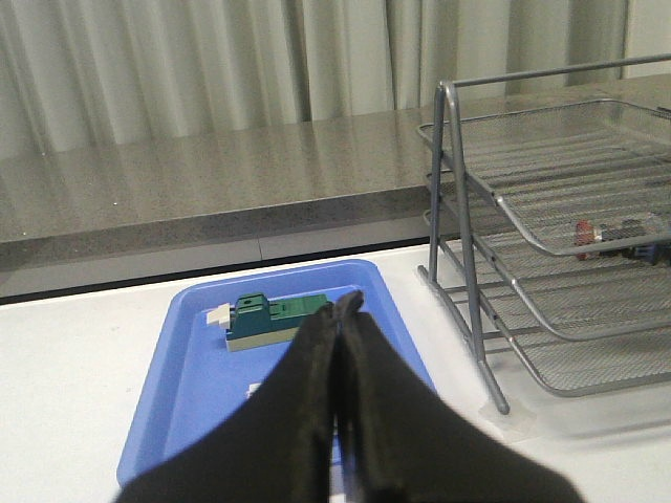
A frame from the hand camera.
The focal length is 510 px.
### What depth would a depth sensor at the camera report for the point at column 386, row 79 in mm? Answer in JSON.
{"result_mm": 1253}

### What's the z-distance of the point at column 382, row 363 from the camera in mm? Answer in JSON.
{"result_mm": 90}

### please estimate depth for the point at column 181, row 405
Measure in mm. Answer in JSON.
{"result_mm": 503}

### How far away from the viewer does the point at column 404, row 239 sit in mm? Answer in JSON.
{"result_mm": 782}

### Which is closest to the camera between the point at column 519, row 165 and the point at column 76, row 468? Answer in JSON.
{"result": "point at column 76, row 468"}

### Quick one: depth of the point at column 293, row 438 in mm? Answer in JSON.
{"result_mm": 68}

